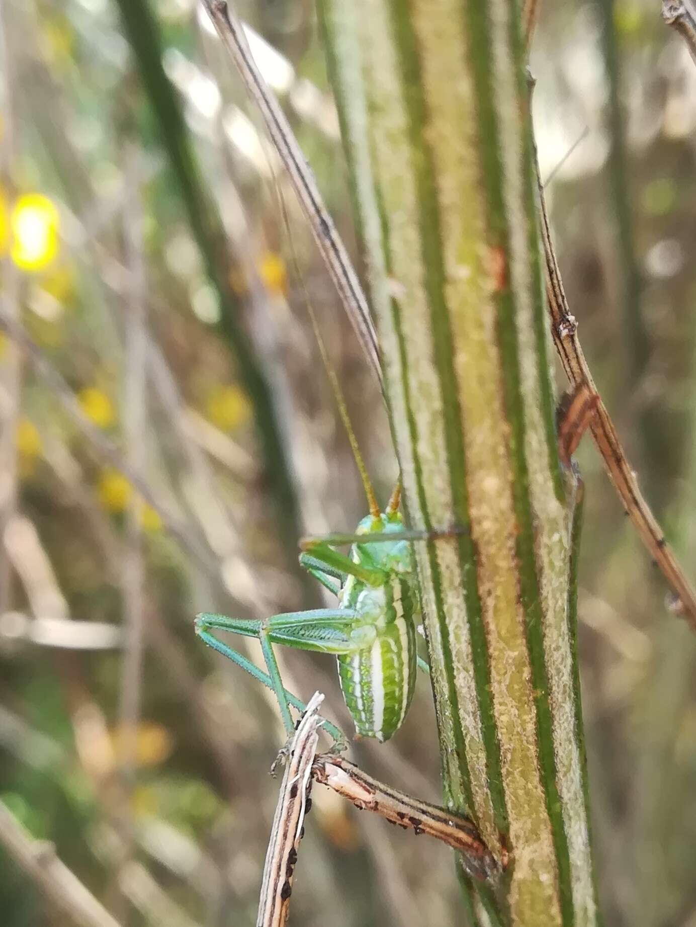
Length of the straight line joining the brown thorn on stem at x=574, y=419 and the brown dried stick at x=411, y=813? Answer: Around 40 millimetres.
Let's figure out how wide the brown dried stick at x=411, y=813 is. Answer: Around 3 millimetres.
